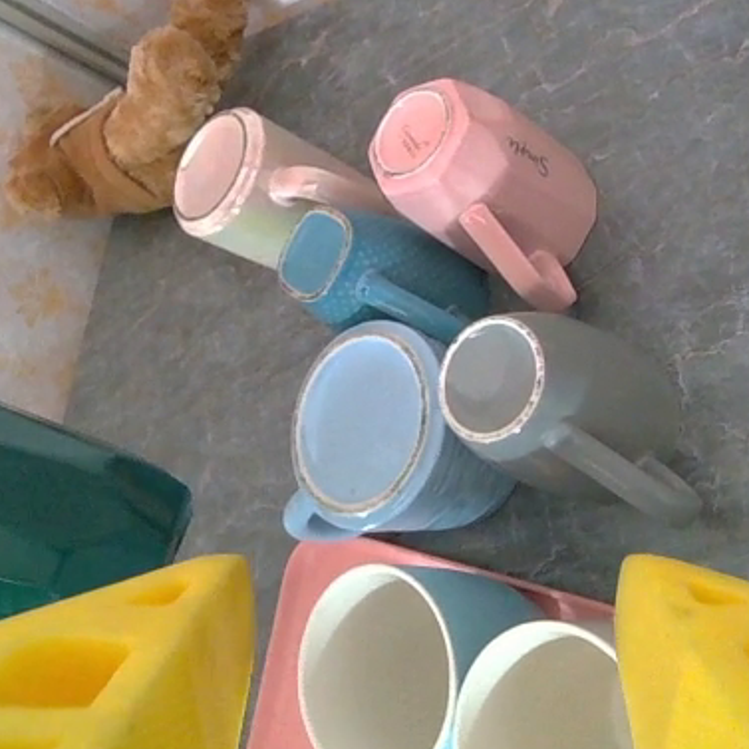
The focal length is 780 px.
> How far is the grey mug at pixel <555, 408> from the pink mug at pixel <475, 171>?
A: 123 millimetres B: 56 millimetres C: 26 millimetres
A
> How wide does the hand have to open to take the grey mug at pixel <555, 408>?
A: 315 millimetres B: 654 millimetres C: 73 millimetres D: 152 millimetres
C
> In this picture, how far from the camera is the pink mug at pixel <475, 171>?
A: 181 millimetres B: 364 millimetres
B
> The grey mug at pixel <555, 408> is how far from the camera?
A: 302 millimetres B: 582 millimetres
A
